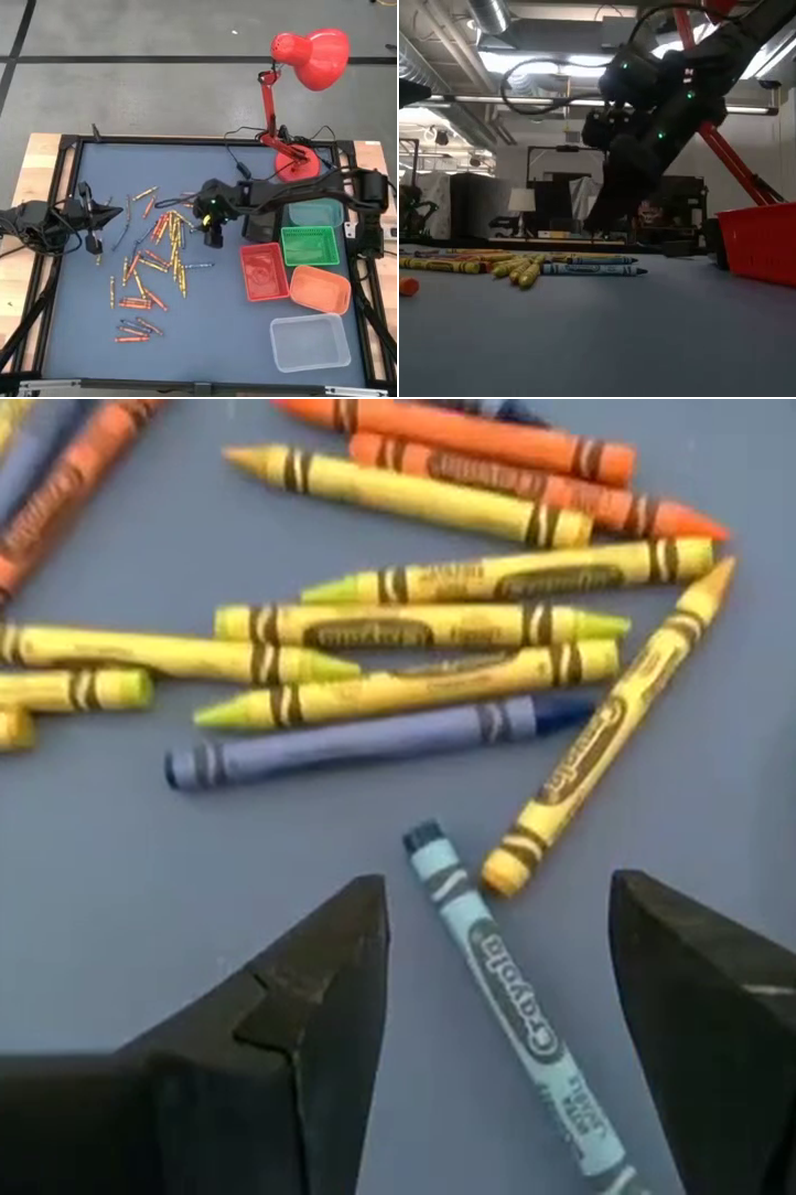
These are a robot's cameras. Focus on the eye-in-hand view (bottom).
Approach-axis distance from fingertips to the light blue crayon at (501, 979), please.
2.4 centimeters or so.
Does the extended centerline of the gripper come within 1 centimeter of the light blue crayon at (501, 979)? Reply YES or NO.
NO
